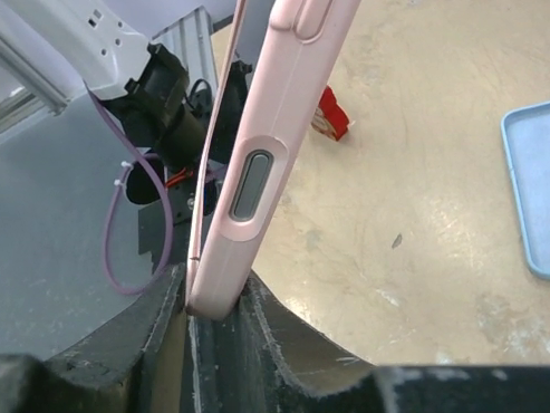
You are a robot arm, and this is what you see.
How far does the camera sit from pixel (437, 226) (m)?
~0.422 m
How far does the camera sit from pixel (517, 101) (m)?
~0.452 m
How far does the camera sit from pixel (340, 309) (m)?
~0.420 m
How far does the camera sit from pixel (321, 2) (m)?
~0.075 m
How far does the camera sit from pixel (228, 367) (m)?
~0.428 m
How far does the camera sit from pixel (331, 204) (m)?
~0.478 m
